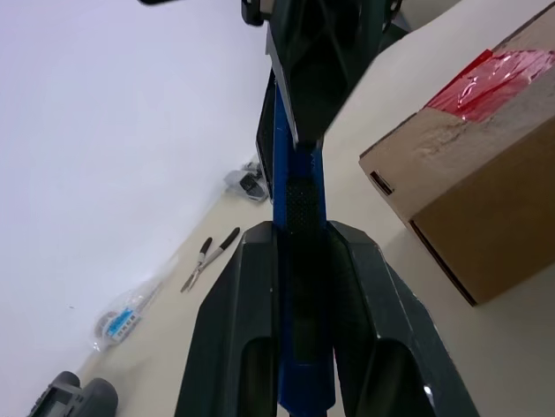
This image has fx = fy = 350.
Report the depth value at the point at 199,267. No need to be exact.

0.56 m

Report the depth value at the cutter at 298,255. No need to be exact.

0.09 m

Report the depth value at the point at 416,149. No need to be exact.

0.20 m

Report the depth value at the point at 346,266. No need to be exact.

0.07 m

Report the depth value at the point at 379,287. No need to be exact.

0.07 m

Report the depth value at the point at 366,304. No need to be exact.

0.06 m

